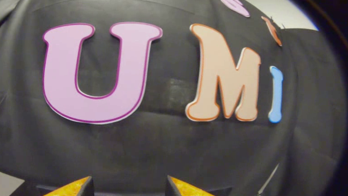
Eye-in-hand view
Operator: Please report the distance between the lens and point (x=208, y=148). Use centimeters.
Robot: 40.8 cm
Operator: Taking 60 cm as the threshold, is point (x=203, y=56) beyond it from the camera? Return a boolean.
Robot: false
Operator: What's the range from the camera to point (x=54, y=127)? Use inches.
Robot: 11.0 in
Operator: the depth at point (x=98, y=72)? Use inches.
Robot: 12.3 in
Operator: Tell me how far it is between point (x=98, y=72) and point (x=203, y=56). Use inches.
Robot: 10.3 in
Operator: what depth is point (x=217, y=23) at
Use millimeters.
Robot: 424 mm
